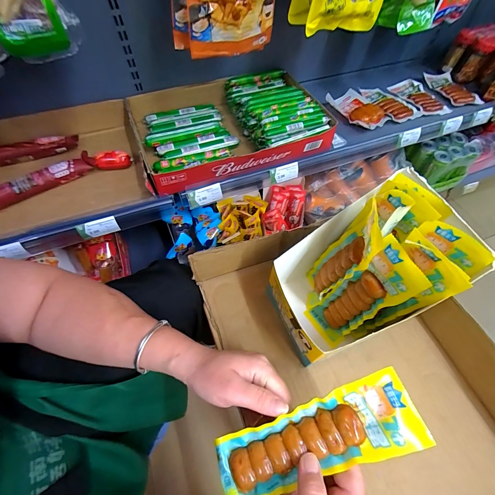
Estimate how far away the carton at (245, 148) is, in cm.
63.6
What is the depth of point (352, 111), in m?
0.702
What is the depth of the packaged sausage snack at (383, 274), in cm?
30.3
